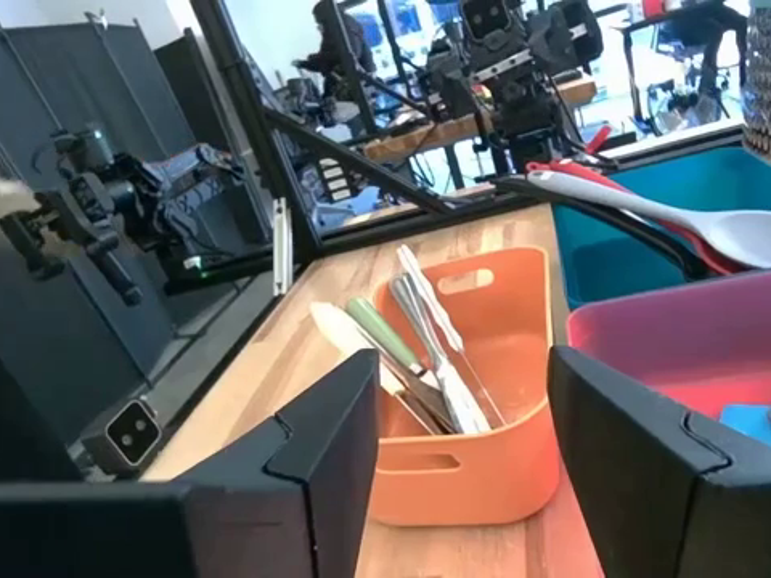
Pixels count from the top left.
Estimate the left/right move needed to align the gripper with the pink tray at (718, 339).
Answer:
To line the gripper up with the pink tray, it needs to move 171mm right.
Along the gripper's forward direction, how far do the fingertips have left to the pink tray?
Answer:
The approach depth from the fingertips to the pink tray is about 194mm.
